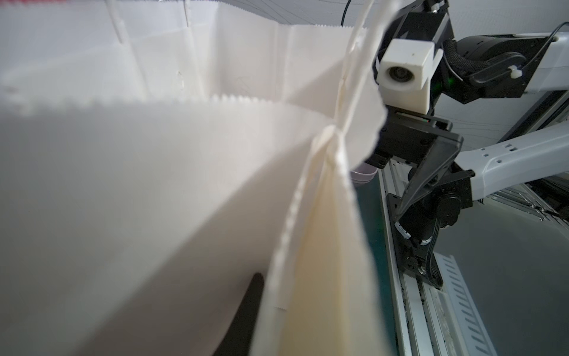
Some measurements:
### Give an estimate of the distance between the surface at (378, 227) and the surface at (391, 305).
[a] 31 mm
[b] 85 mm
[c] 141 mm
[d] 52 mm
c

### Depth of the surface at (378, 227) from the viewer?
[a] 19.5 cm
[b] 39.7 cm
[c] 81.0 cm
b

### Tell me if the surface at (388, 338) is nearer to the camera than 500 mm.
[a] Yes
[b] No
a

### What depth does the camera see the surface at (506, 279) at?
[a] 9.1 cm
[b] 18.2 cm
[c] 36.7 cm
c

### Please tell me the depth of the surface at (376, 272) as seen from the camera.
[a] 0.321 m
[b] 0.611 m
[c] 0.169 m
a

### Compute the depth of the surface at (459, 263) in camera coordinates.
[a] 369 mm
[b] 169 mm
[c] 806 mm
a

